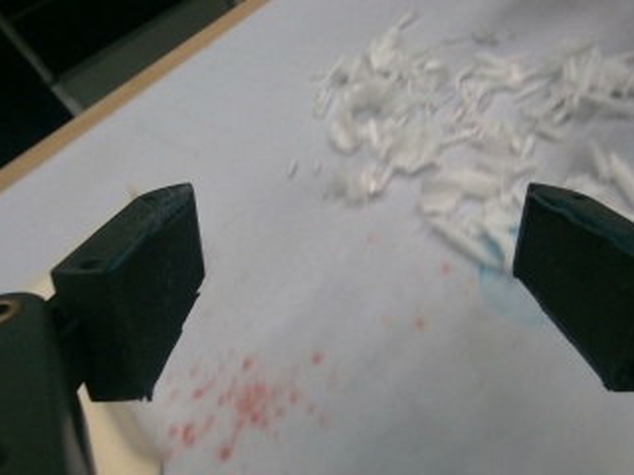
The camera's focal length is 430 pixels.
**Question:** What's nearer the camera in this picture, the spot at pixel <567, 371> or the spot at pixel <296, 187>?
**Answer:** The spot at pixel <567, 371>

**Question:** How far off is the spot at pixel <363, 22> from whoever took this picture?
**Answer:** 374 millimetres

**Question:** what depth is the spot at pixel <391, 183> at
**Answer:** 235 millimetres

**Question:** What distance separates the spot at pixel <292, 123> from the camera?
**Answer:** 303 millimetres

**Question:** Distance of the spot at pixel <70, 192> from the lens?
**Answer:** 338 millimetres

